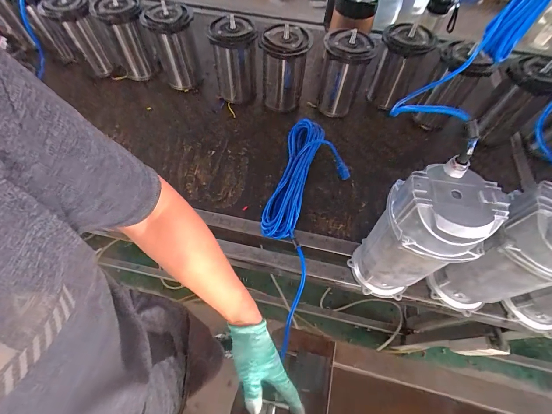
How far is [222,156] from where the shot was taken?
772mm

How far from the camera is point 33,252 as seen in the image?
19.5 centimetres

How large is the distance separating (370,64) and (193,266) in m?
0.70

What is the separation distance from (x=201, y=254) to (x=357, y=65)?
2.121 feet

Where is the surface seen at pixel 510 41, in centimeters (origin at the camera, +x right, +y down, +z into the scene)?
(43.6, -30.8, 50.3)

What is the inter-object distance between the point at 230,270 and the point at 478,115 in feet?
2.75

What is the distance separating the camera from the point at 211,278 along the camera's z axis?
402 mm

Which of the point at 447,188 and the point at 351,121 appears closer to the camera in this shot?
the point at 447,188

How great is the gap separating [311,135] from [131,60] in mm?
714

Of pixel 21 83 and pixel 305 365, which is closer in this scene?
pixel 21 83

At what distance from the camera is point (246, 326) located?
420 mm

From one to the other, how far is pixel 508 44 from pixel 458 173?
348 mm

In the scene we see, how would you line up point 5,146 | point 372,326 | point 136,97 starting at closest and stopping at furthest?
point 5,146 < point 136,97 < point 372,326

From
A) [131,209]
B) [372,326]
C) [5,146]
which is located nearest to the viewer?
[5,146]

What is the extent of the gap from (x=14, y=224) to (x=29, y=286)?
0.147 ft

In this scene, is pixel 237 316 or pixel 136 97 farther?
pixel 136 97

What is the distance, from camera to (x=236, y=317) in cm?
42.2

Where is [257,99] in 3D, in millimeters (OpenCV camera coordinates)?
(-63, -360, 903)

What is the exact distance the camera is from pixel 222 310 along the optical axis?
16.64 inches

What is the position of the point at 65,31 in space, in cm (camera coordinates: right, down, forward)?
(-68.2, -56.9, 87.5)

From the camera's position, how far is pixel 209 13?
1158 mm

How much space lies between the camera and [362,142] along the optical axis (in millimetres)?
783

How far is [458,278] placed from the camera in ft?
1.63
